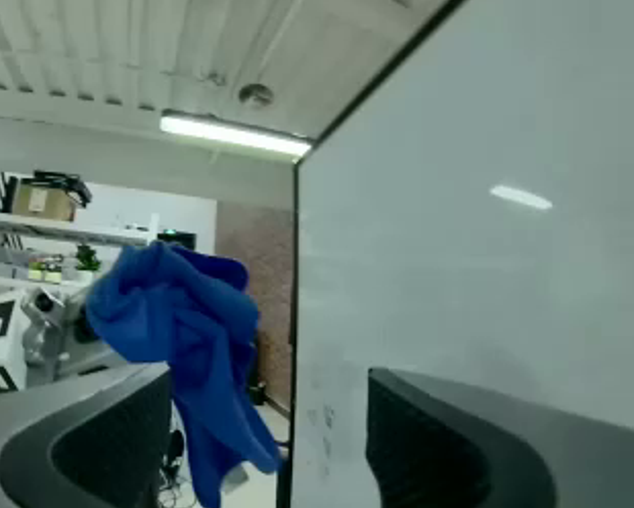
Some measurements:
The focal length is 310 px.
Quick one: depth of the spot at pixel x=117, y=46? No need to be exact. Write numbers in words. one hundred forty-one centimetres
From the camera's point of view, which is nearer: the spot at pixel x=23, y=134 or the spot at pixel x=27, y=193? the spot at pixel x=27, y=193
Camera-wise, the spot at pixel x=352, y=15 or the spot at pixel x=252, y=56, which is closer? the spot at pixel x=352, y=15
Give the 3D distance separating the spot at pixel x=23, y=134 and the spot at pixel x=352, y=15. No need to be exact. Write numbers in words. two hundred eighty-nine centimetres
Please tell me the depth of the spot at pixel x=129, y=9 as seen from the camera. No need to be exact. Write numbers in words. one hundred eighteen centimetres
